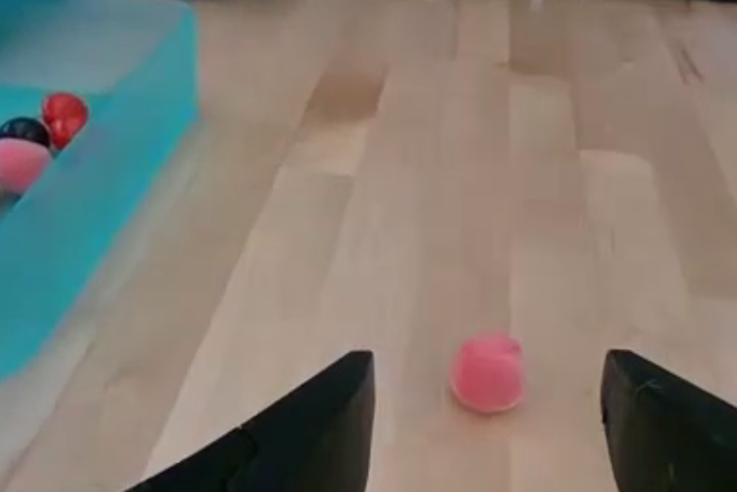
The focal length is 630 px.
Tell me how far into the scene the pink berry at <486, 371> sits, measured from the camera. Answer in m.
Roughly 0.258 meters from the viewpoint.
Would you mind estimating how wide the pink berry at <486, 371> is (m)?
Roughly 0.030 meters.
